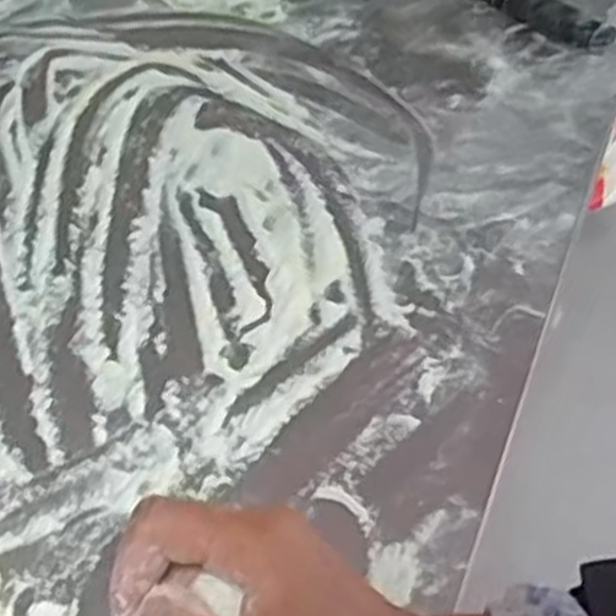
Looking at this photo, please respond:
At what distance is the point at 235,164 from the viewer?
64.7 centimetres

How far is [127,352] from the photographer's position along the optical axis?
542 mm

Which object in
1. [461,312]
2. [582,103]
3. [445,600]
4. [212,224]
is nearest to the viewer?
[445,600]

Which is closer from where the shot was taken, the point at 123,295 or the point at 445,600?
the point at 445,600

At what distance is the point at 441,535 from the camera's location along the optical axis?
44.7 cm

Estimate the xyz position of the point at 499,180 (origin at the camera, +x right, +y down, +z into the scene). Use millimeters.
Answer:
(128, -85, 618)

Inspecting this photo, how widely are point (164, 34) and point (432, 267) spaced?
1.092 ft

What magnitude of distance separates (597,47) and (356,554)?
0.448 m

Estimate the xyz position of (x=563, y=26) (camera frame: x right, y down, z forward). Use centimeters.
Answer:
(19.7, -21.6, 71.2)

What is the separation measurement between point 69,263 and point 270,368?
6.20 inches

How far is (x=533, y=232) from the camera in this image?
58.1 cm

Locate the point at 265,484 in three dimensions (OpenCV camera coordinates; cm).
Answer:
(-2.1, 8.9, 47.3)

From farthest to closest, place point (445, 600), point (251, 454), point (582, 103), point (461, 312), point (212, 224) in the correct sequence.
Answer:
point (582, 103) > point (212, 224) > point (461, 312) > point (251, 454) > point (445, 600)

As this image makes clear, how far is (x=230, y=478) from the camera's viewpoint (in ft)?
1.577

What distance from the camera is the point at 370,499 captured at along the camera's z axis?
465 millimetres

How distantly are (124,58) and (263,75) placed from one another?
11.1 cm

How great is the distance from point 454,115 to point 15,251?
31.3cm

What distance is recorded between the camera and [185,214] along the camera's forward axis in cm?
61.7

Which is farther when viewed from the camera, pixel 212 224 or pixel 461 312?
pixel 212 224

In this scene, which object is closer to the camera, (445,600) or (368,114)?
(445,600)

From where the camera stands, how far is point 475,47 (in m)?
0.725

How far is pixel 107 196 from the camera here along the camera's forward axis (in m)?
0.634

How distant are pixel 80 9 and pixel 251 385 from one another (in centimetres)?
43.4
